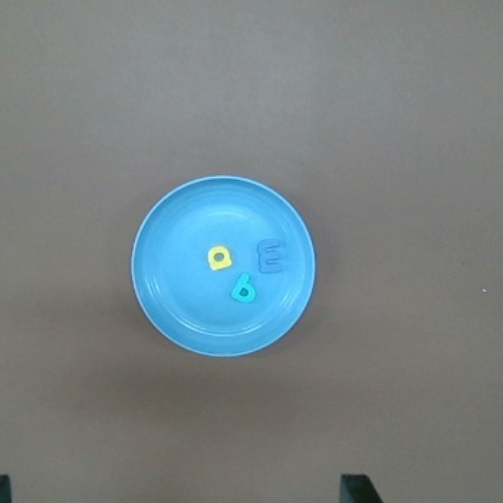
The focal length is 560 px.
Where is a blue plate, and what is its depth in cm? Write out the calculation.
Position in the image: (223, 252)
Endpoints: (131, 265), (314, 265)
Size in the image = 314 - 131 = 183 px
Physical size ≈ 19.6 cm
Distance = focal length · physical size / size in the image = 560 · 19.6 / 183 = 60.0 cm
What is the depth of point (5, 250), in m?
0.626
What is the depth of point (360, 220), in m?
0.614
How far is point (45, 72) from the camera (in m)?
0.589
